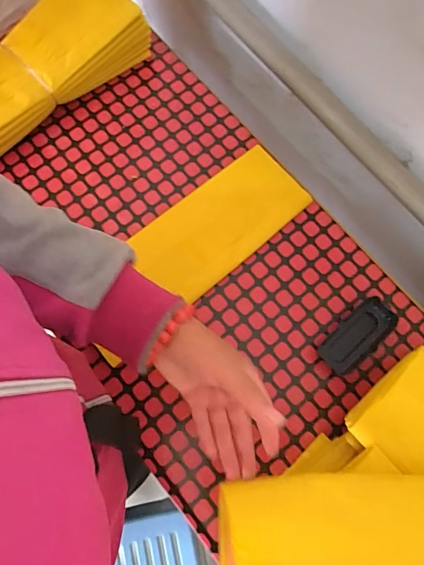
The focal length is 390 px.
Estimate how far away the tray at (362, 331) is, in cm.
52.0
